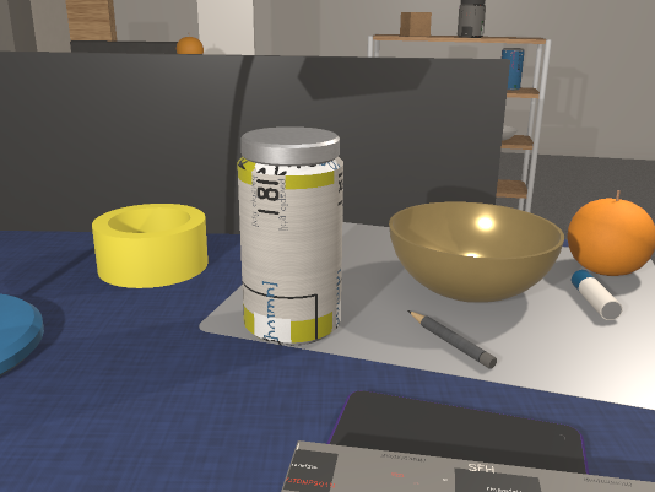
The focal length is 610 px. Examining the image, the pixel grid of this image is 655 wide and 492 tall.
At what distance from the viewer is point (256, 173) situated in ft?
1.371

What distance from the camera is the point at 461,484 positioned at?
0.280m

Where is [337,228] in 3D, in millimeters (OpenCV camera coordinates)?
(8, -13, 449)

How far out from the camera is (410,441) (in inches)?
13.89

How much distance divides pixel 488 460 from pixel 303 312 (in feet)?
0.556

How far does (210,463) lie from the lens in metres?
0.347

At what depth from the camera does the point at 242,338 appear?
476 mm

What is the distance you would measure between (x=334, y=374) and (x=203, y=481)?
4.93 inches

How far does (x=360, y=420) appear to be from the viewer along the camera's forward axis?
0.370 m

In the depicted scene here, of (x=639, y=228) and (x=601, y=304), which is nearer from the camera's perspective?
(x=601, y=304)

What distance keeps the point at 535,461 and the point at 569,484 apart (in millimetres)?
57

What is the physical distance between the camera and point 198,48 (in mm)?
1558

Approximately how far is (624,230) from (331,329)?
0.948 ft

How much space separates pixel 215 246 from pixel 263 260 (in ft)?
0.763

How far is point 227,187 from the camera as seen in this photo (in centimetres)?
104.4

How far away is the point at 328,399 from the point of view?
40.4cm

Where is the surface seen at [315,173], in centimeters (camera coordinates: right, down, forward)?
(-0.8, -4.9, 41.7)

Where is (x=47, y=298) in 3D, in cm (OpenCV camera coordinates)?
(-24.4, 4.6, 53.8)

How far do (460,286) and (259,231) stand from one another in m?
0.175
